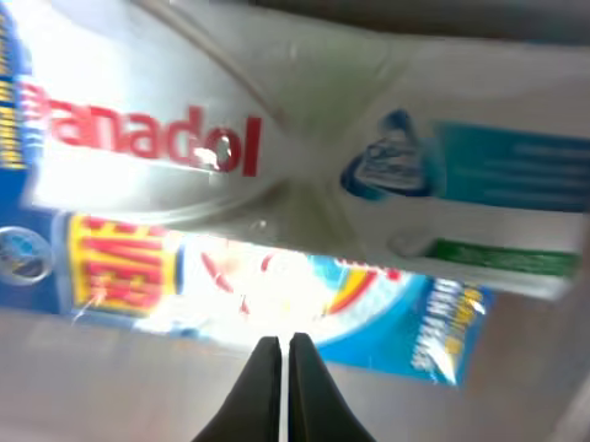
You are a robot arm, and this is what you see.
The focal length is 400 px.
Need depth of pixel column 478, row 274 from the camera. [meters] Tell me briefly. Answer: I'd estimate 0.088 meters.
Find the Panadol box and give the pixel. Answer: column 300, row 147
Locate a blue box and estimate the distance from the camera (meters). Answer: column 141, row 263, 0.131 meters
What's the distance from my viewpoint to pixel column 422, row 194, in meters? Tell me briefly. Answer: Looks like 0.080 meters.
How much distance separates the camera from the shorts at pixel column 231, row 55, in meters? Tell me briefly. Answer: I don't see the shorts anywhere in the frame.
